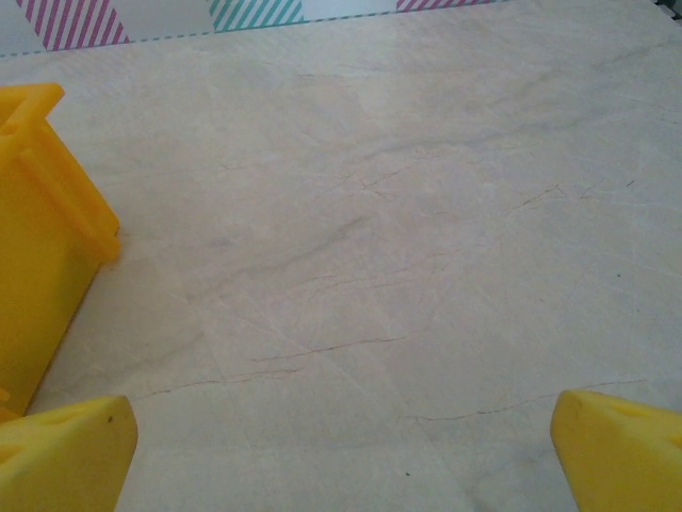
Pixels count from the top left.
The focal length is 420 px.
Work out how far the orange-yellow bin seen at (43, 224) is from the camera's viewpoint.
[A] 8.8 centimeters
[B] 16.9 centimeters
[B] 16.9 centimeters
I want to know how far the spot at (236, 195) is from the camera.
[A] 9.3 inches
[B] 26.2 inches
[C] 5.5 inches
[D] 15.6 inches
[A] 9.3 inches
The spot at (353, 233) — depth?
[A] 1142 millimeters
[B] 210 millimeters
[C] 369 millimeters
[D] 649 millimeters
[B] 210 millimeters
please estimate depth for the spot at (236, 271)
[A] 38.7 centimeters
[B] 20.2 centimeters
[B] 20.2 centimeters
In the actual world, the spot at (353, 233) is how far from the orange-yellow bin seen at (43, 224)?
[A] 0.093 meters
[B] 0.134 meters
[B] 0.134 meters
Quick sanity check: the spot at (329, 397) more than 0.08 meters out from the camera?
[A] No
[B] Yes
[B] Yes
